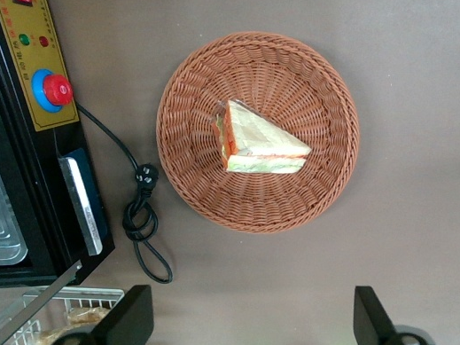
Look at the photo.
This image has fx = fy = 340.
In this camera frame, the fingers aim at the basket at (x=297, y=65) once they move up.
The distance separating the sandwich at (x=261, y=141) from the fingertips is 0.31 m.
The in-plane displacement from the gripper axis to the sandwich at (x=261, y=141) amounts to 0.01 m to the left and 0.06 m up.
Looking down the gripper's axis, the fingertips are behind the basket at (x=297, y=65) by 0.35 m.
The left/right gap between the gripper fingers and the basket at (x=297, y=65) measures 0.04 m to the right.
